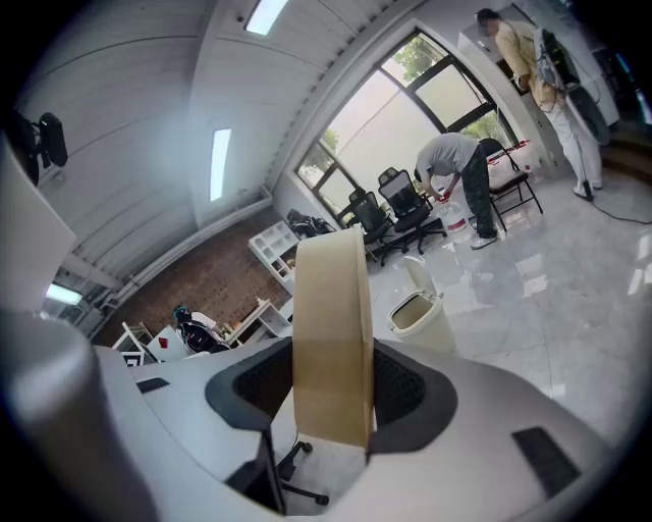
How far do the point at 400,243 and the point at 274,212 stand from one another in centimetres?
277.4

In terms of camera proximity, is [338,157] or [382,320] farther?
[338,157]

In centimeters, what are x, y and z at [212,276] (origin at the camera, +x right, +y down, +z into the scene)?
(-206.2, 27.6, 231.1)

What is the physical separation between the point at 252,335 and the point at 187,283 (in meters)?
1.40

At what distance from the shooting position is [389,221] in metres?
1.92

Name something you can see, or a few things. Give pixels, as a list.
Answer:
- container [328,336]

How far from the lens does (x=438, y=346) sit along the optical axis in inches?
23.66

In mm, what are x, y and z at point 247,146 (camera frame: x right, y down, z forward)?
(-1199, -1645, 1761)

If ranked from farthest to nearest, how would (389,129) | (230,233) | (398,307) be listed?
(230,233) → (389,129) → (398,307)

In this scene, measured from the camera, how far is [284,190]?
9.847ft

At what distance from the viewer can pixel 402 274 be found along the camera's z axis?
5.353ft

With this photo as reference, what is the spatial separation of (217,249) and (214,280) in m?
0.59

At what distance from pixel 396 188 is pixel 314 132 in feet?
5.40

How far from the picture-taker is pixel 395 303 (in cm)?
134.2

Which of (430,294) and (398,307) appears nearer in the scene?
(430,294)

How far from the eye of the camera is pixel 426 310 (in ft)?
2.34

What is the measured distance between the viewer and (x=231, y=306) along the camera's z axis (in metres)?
2.36

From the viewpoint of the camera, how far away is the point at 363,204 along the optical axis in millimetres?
2292
